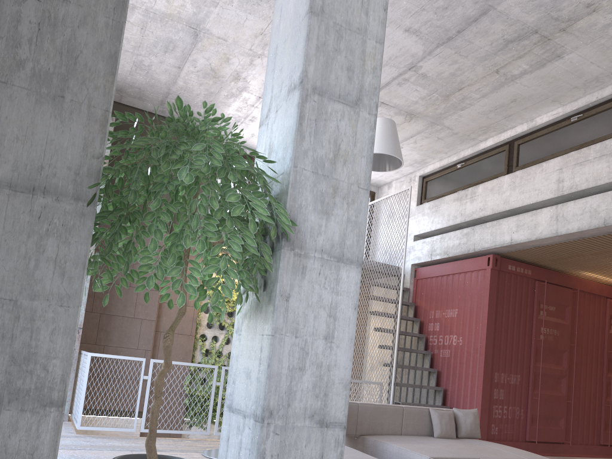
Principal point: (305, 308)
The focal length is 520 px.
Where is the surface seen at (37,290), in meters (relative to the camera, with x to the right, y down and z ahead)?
(-0.91, -0.06, 1.79)

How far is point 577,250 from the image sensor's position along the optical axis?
772cm

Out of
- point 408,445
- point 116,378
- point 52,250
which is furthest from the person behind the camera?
point 116,378

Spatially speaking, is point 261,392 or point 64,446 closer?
point 261,392

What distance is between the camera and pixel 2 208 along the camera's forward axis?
68.9 inches

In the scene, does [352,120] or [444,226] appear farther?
[444,226]

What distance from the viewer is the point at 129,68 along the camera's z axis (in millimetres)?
7602

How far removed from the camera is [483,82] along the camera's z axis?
6.99 m

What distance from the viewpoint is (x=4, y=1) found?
178 centimetres

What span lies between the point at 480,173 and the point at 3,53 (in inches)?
321

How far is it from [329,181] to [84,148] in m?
1.00

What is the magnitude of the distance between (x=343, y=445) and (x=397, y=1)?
5.22m

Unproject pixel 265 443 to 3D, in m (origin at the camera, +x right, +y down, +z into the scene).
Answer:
(-0.16, 0.55, 2.13)

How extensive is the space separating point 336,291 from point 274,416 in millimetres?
604

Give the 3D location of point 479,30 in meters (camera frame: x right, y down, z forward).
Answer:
(1.97, -3.17, 5.97)

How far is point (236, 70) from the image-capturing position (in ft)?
24.1

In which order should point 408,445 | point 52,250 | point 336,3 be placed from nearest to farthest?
point 52,250, point 336,3, point 408,445

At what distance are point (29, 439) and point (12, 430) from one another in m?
0.06

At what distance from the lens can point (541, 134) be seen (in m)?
7.70

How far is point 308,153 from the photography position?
2291mm

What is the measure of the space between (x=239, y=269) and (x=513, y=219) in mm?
6832

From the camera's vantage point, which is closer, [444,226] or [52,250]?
[52,250]

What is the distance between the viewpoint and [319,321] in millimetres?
2274
